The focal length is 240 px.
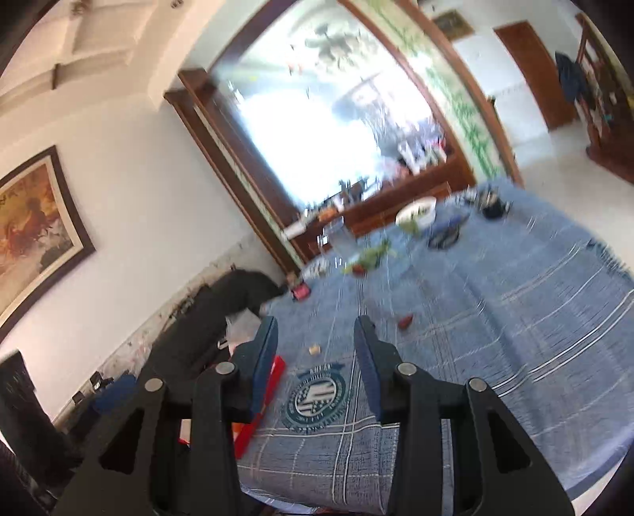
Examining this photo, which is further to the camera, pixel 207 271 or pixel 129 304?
pixel 207 271

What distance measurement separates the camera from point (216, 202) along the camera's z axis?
1.892m

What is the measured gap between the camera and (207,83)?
1.409m

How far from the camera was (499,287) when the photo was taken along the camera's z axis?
0.324m

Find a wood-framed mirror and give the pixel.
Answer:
[317, 131]

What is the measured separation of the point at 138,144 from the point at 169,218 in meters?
0.736

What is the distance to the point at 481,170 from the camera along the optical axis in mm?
996

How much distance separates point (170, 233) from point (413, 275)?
1.635 m

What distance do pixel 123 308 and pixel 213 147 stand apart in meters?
1.359

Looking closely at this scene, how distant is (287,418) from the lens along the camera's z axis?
361 millimetres

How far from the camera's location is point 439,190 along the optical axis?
1035mm

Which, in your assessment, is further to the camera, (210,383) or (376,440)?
(376,440)

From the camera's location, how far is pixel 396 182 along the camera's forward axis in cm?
113.5

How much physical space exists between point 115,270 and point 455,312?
171.6 cm

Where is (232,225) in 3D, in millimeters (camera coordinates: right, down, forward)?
(-686, -314, 1960)

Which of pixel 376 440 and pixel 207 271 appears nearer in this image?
pixel 376 440

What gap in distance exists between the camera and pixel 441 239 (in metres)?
0.587

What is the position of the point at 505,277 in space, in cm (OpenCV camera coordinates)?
(33.4, 2.6, 32.9)
